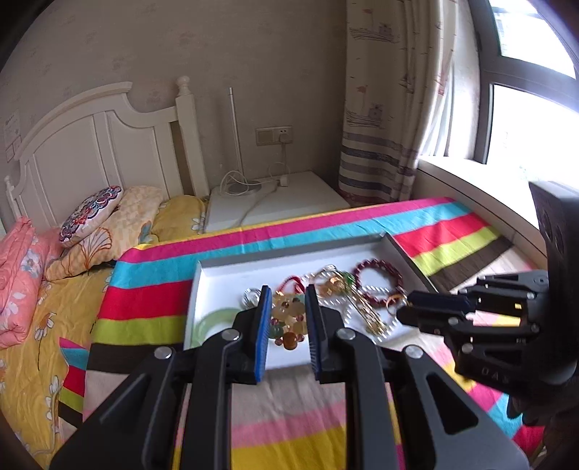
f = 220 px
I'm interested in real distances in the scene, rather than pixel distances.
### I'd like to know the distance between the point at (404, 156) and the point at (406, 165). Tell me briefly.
Roughly 3.2 centimetres.

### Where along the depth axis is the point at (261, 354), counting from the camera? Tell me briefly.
Approximately 7.0 centimetres.

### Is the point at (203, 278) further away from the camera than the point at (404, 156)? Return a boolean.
false

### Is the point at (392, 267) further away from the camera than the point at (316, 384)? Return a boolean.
true

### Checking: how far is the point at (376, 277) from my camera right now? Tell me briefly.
Approximately 29.2 centimetres.

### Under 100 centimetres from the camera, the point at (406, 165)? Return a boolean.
true

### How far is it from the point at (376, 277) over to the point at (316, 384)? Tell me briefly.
Roughly 17.1 centimetres in a straight line.

